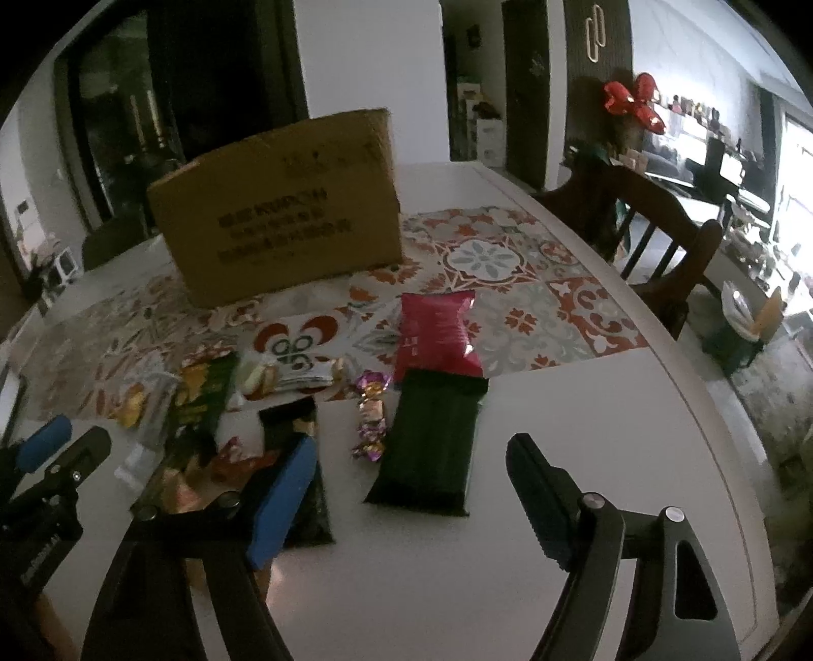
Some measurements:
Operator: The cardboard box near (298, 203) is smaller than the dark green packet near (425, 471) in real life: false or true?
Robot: False
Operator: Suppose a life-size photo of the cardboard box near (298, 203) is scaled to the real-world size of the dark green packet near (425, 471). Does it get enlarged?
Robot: No
